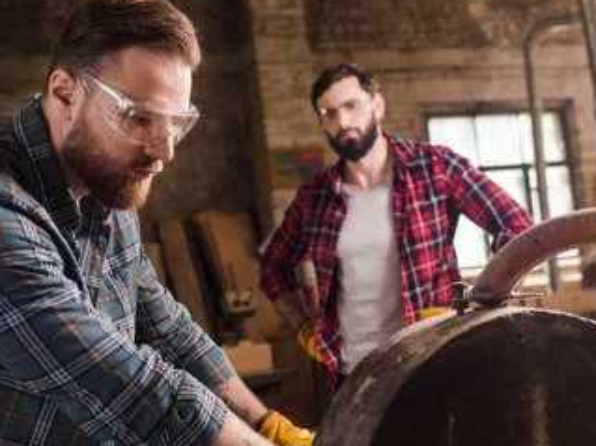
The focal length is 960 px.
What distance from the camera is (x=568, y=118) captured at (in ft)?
31.3

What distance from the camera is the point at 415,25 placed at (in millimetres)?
9169

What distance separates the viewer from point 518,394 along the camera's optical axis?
1.45 m

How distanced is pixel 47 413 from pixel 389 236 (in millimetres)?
2014

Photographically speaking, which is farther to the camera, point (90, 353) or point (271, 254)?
point (271, 254)

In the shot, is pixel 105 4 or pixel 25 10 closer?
pixel 105 4

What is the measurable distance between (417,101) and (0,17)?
12.4 feet

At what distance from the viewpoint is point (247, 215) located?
27.5 ft

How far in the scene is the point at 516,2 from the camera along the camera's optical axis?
9.59m

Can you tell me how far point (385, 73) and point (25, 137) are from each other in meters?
7.38

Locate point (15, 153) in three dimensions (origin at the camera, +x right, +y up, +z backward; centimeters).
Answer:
(-53, 13, -181)

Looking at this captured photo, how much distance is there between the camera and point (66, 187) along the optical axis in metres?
1.84

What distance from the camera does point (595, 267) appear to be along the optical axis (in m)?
8.79

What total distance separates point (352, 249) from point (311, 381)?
3.95m

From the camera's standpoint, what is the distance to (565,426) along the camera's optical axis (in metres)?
1.48

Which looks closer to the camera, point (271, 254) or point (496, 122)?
point (271, 254)

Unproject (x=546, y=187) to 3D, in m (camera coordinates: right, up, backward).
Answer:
(2.19, 0.31, -8.43)

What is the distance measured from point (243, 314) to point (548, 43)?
5.08 metres

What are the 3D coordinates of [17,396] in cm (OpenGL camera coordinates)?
(-49, -30, -166)

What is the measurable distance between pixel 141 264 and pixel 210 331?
586 cm

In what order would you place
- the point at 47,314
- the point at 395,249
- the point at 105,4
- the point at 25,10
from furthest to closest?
the point at 25,10
the point at 395,249
the point at 105,4
the point at 47,314

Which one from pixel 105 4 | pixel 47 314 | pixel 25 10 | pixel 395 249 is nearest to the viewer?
pixel 47 314

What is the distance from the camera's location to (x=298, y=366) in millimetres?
7382
